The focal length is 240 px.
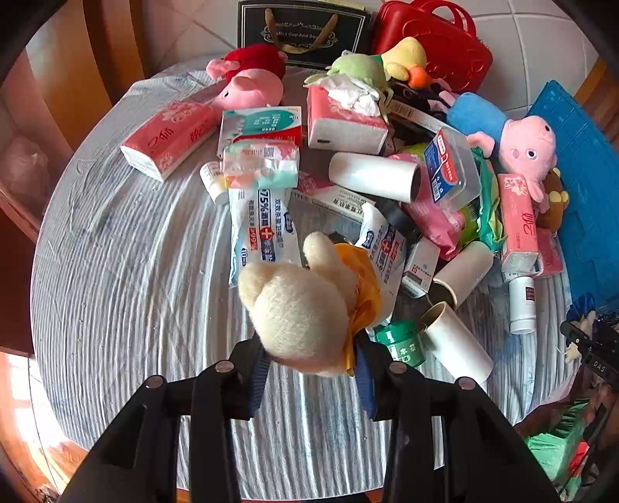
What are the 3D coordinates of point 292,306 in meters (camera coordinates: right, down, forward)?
(-0.006, 0.016, 0.086)

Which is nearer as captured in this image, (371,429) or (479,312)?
(371,429)

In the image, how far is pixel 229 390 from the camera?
0.230ft

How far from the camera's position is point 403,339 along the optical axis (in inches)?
7.53

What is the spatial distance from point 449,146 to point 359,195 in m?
0.119

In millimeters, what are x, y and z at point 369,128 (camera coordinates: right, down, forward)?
(67, -147, 227)

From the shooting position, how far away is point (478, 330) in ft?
0.789

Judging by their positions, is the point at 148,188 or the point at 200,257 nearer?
the point at 200,257

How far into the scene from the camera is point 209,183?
241 mm

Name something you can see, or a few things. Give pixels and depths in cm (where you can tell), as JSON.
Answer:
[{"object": "crate", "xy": [580, 174]}, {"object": "yellow dress", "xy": [365, 281], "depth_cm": 11.7}, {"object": "red case", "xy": [433, 42]}, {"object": "striped tablecloth", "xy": [135, 271], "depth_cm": 21.5}, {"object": "green jar", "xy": [402, 341], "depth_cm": 19.1}]

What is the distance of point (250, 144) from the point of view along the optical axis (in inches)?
7.72

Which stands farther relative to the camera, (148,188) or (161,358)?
(148,188)

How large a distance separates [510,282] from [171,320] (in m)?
0.445

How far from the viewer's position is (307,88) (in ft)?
1.231

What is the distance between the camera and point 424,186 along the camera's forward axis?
23.9 cm

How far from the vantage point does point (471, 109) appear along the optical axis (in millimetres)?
221

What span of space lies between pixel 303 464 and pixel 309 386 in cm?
8.7

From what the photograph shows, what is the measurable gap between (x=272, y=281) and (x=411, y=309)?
20.0cm
